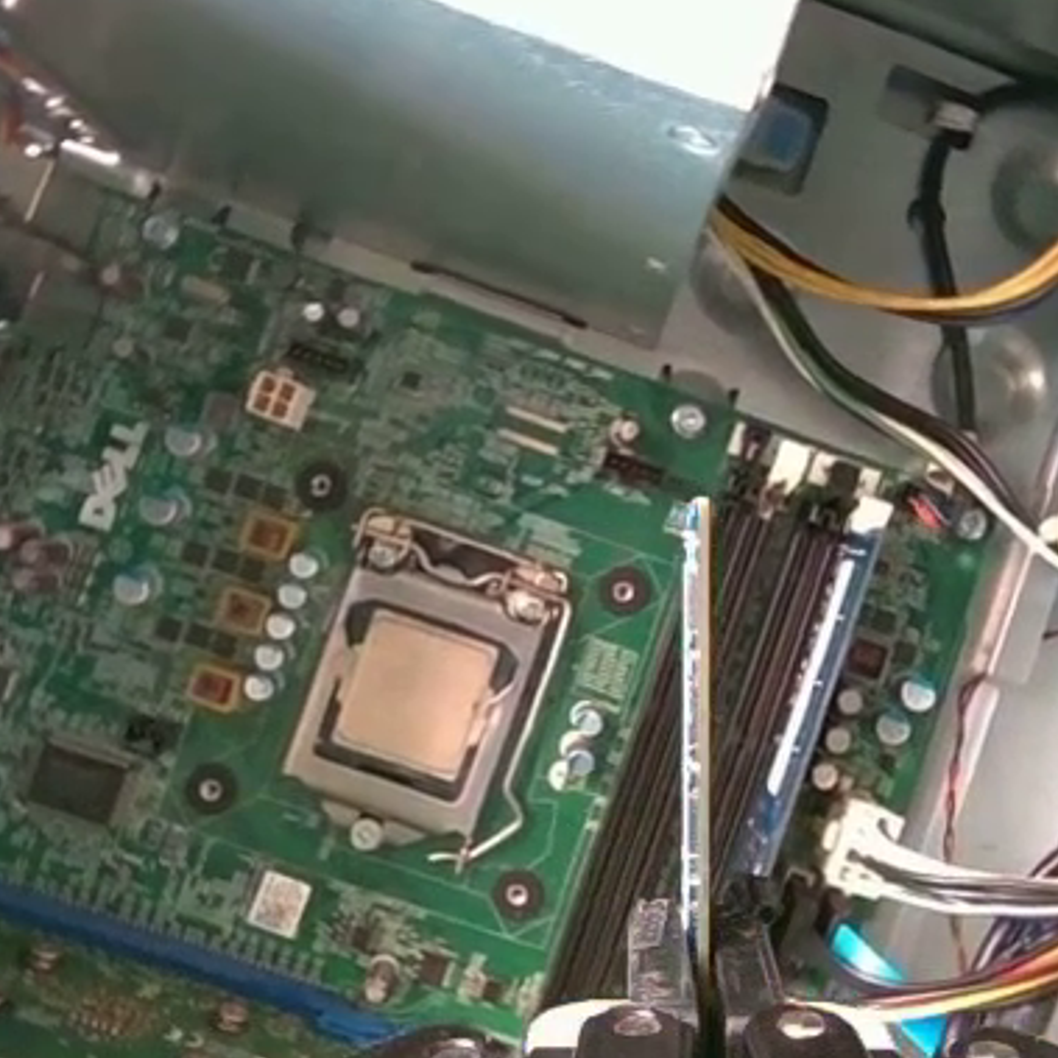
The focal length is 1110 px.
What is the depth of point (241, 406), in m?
0.26
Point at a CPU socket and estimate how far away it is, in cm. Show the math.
Pixel: (445, 640)
Edges: (381, 821), (474, 543)
Size in pixels = √((474 - 381)² + (821 - 543)²) = 293 px
Actual size ≈ 6.7 cm
Depth = focal length · actual size / size in pixels = 1110 · 6.7 / 293 = 25.4 cm
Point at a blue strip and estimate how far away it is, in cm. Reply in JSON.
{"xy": [333, 1017], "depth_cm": 24.6}
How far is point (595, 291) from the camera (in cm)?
23.7
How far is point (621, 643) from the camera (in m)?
0.26
